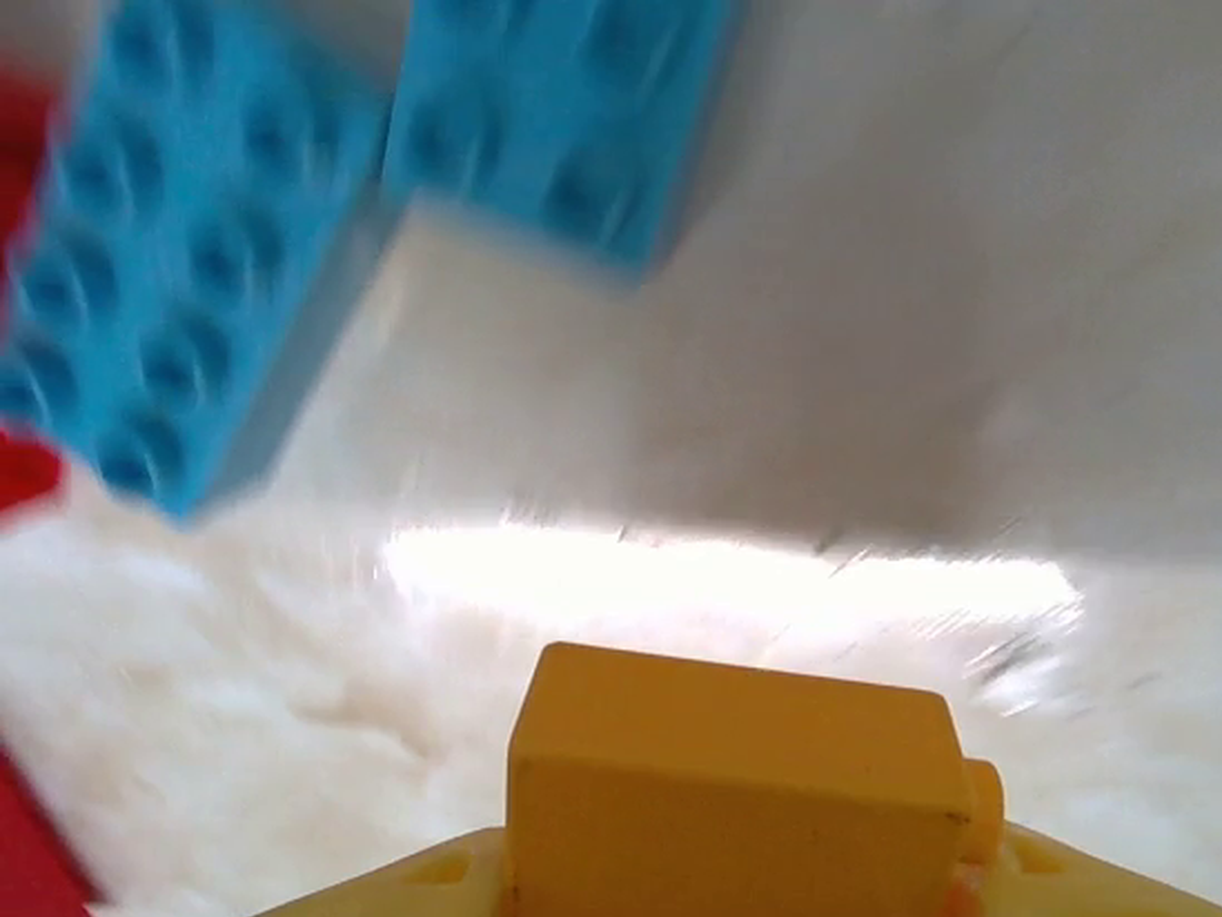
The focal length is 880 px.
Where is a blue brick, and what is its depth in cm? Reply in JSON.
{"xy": [546, 116], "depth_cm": 9.3}
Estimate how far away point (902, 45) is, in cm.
10.4
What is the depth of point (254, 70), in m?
0.095
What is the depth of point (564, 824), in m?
0.077
